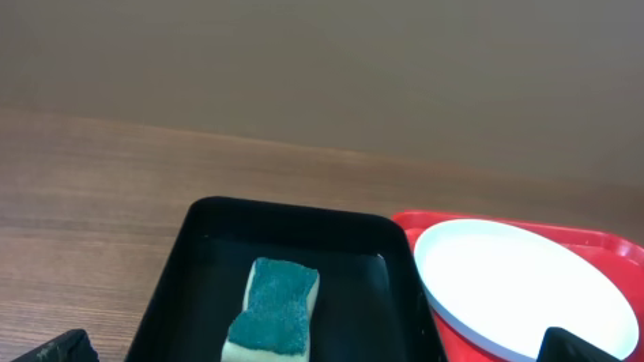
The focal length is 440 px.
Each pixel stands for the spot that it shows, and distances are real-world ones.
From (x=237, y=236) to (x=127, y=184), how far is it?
0.153 meters

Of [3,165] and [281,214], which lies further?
[3,165]

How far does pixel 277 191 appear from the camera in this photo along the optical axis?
1.635 ft

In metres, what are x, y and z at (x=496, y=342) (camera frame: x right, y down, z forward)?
(0.128, 0.119, 0.321)

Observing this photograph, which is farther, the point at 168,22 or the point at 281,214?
the point at 168,22

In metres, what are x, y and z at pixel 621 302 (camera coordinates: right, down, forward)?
(0.258, 0.105, 0.375)

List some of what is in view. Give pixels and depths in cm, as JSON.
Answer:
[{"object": "green-and-yellow sponge", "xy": [274, 319], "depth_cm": 28.7}, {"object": "black tray", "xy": [174, 344], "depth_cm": 28.8}]

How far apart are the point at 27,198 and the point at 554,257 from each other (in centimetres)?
51.6

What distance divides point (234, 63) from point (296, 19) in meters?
0.096

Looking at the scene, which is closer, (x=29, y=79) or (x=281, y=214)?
(x=281, y=214)

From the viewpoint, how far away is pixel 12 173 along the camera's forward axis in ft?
1.467

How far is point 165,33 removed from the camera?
0.556 meters

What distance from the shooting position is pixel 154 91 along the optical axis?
1.932ft

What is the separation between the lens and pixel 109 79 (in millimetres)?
581

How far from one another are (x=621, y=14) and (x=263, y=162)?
48.7 cm

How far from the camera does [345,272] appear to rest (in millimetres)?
384

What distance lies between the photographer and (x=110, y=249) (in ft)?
1.204

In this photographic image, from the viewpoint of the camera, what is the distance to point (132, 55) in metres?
0.567
